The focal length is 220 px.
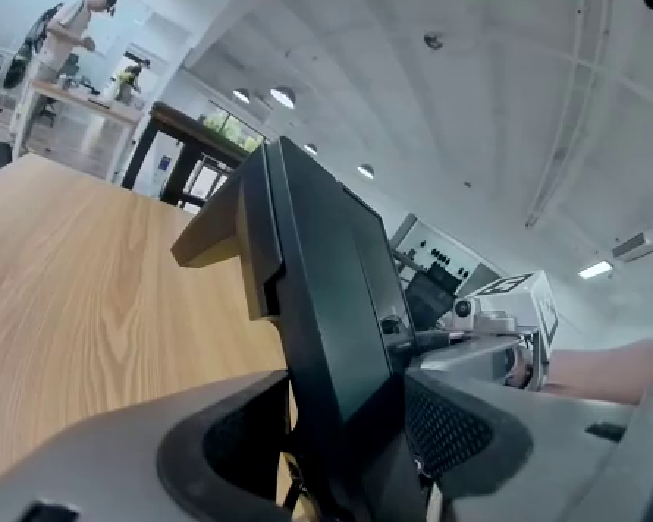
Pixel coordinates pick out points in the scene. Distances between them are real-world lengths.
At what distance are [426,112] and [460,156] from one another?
1215 mm

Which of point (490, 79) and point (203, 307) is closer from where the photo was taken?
point (203, 307)

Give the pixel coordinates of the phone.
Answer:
(327, 314)

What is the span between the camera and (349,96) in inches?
167.16

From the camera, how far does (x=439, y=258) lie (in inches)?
254.72

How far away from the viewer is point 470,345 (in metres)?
0.131

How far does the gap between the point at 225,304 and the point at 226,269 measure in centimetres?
13.8

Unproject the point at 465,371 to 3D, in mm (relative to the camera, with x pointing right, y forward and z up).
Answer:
(83, 110, -67)

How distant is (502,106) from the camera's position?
2169mm

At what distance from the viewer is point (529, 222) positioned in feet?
12.554

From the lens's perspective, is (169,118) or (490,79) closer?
(169,118)

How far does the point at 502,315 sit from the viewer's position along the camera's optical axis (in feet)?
0.502

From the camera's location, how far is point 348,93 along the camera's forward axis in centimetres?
417.1

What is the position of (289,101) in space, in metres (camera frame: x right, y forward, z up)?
(-0.811, 4.032, 3.290)

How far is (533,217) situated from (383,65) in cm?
431.4

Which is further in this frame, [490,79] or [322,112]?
[322,112]

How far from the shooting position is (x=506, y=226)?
4465 millimetres

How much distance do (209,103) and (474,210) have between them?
8.091 metres
